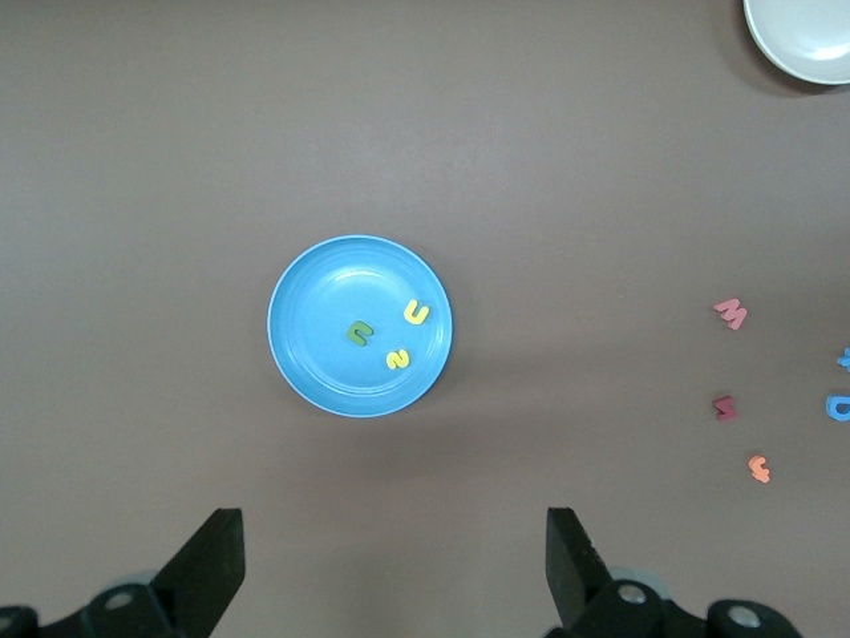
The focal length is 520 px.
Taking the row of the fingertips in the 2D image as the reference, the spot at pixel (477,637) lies below it.
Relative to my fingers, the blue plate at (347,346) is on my left.
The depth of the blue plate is 0.572 meters.
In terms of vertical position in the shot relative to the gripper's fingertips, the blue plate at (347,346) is further up.
